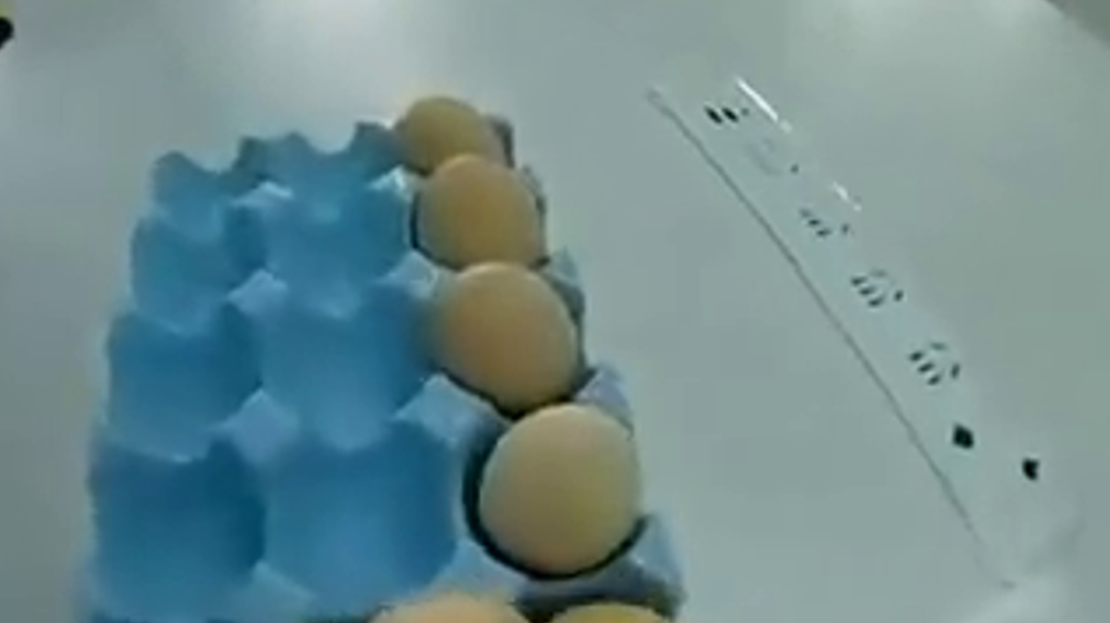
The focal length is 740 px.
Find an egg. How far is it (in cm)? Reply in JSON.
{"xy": [562, 488], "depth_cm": 16.4}
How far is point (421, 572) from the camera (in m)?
0.166
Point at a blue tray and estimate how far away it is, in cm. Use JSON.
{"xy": [281, 446], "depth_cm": 18.0}
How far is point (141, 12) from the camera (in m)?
0.448
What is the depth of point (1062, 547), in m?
0.183
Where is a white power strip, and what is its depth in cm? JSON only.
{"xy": [989, 463], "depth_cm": 21.0}
